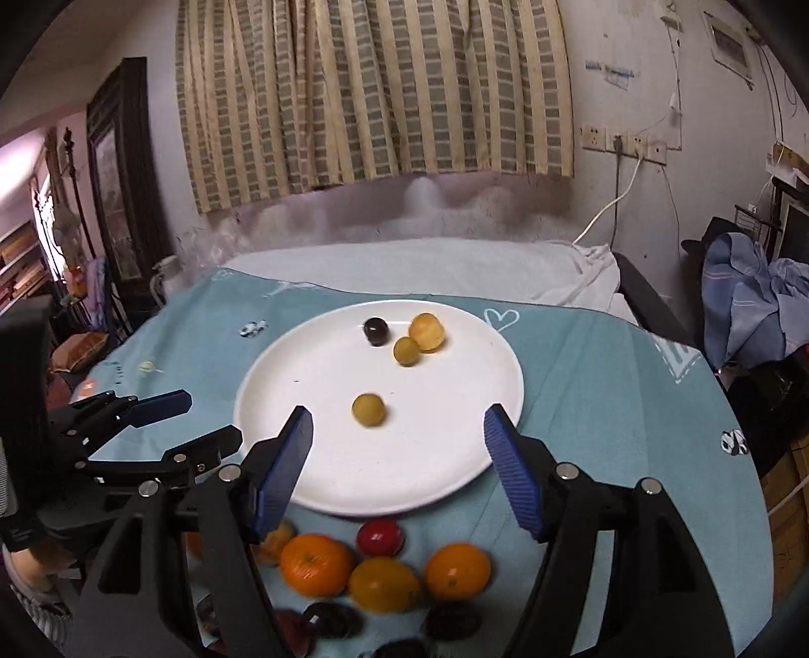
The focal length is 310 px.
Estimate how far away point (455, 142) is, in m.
0.775
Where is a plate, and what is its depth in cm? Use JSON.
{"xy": [428, 448], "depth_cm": 23.1}
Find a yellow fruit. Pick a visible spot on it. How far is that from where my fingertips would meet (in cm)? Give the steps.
Where the fingertips would meet: pixel (403, 416), depth ≈ 12.9 cm
Yellow fruit: pixel (425, 330), depth ≈ 31.5 cm
Ahead = object depth − fingertip depth = 31.5 − 12.9 = 18.6 cm
Right of the fingertips ≈ 2.4 cm
Down from the fingertips ≈ -3.7 cm
Total distance = √(ahead² + right² + down²) = √(18.6² + 2.4² + (-3.7)²) = 19.1 cm
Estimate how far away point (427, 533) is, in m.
0.176
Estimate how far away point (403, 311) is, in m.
0.363
